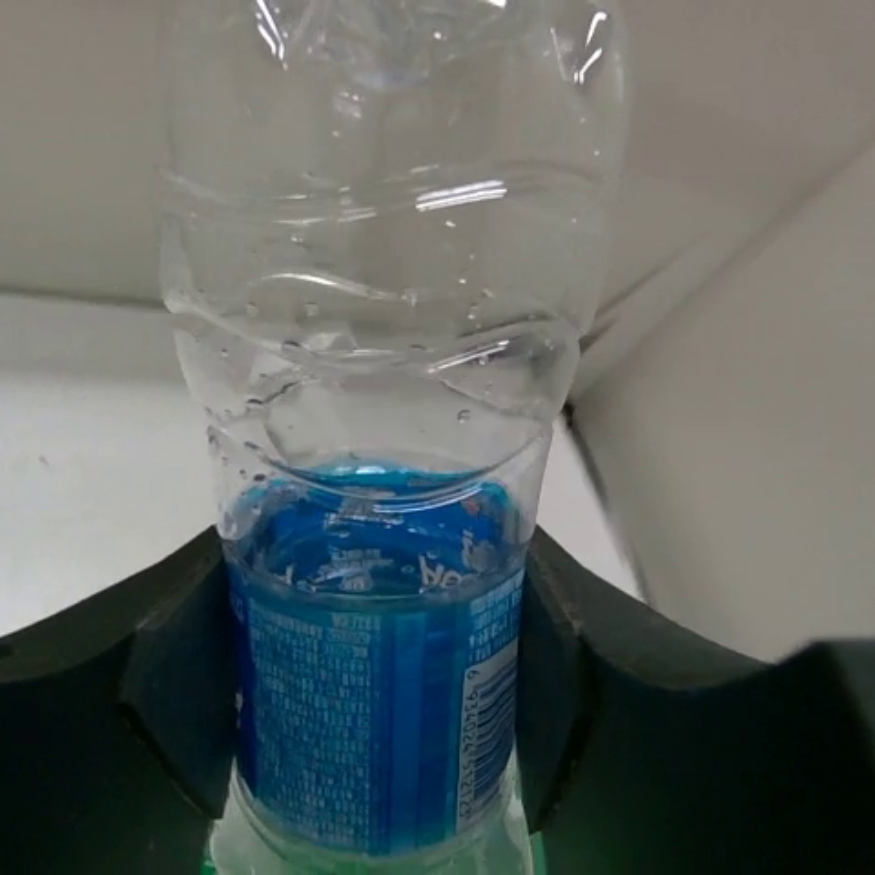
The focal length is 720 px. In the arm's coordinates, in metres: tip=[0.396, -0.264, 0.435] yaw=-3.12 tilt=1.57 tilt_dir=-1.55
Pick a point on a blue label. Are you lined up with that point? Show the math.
Blue label: pixel (383, 547)
Spot straight below the gripper: (58, 843)
Gap right in the picture ≈ -0.014 m, after correcting for the viewing angle (in raw pixels, the point is right of the landing spot)
Gap up in the picture ≈ -0.024 m, after correcting for the viewing angle (in raw pixels, the point is above the landing spot)
Picture right, in the arm's axes = (cos(yaw), sin(yaw)) = (cos(-3.12), sin(-3.12)) = (-1.000, -0.022)
Picture up, in the arm's axes = (-sin(yaw), cos(yaw)) = (0.022, -1.000)
Move = gap right · picture right + gap up · picture up = -0.014 · (-1.000, -0.022) + (-0.024) · (0.022, -1.000) = (0.013, 0.024) m
New position = tip + move = (0.396, -0.264) + (0.013, 0.024) = (0.409, -0.240) m
Distance to move = √(0.013² + 0.024²) = 0.027 m
Lined up (within 0.02 m)? 0.027 ≥ 0.02, so no
